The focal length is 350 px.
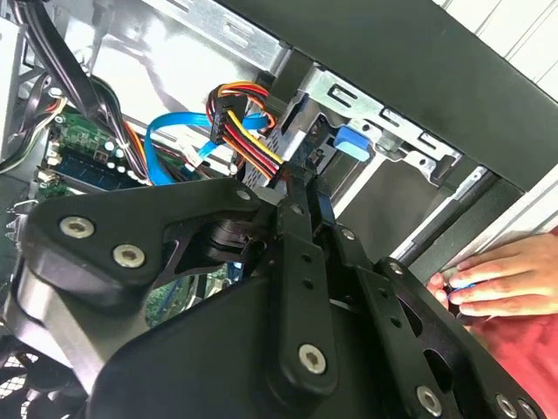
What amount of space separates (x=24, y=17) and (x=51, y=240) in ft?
0.436

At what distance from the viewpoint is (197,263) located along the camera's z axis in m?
0.113

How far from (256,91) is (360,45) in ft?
0.237

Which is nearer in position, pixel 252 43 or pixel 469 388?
pixel 469 388

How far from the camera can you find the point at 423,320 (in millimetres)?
107

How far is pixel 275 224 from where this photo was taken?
0.115 m

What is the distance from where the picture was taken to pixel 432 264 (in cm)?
18.8

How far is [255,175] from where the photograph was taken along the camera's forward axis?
21.5 cm

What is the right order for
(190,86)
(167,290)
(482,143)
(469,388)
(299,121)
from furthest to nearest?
(167,290), (190,86), (299,121), (482,143), (469,388)

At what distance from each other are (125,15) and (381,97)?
0.751ft

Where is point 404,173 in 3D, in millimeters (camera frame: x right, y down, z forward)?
(86, -23, 236)

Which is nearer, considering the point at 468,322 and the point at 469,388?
the point at 469,388

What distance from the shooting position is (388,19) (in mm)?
119

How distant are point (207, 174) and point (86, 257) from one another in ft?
0.864

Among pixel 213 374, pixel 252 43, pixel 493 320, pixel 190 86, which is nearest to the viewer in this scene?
pixel 213 374

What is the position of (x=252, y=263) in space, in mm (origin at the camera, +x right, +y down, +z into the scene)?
(-9, 19, 117)

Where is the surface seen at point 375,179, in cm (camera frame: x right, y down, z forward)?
(7.7, -2.2, 27.3)

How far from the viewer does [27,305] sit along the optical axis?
74 mm

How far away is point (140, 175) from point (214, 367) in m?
0.239

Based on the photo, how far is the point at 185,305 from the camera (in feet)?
1.099

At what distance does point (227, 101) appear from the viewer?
6.73 inches

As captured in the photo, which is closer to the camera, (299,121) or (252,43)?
(252,43)

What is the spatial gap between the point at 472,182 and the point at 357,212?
11.8 centimetres
